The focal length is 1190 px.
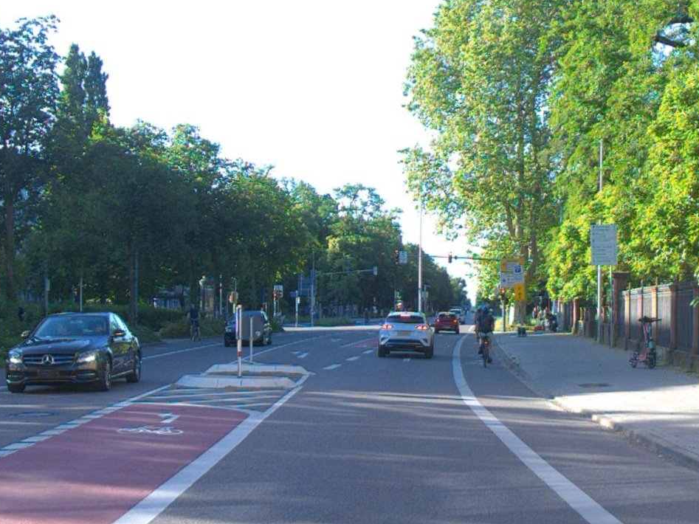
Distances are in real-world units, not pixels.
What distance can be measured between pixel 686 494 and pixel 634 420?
20.7 feet

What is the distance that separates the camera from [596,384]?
24.0 m

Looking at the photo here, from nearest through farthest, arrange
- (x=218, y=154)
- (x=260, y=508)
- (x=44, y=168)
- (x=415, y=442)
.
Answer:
1. (x=260, y=508)
2. (x=415, y=442)
3. (x=44, y=168)
4. (x=218, y=154)

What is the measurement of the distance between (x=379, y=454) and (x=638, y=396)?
8.94m

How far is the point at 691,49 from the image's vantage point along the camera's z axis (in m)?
30.4

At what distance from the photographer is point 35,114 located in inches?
1412

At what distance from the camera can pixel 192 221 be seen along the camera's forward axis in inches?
2139

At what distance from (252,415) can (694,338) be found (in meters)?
14.6

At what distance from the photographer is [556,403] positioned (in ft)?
65.5

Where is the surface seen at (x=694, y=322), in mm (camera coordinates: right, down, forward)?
(8108, 1343, 27804)

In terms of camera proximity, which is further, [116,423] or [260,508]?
[116,423]

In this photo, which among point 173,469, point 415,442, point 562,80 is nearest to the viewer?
point 173,469

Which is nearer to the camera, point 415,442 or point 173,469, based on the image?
point 173,469

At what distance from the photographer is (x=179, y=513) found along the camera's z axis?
343 inches

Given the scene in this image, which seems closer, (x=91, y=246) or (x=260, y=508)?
(x=260, y=508)

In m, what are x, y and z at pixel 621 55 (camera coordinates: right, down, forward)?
(8.37, -6.04, 36.83)

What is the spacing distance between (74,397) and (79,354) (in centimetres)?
205

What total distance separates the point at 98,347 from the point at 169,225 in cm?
3198

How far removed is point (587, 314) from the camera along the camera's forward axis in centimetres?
6294

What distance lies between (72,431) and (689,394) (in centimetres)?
1095

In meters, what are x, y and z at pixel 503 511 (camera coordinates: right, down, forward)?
(1.16, 1.80, 8.93)

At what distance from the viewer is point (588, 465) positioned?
11.7 m

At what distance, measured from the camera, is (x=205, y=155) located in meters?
68.0
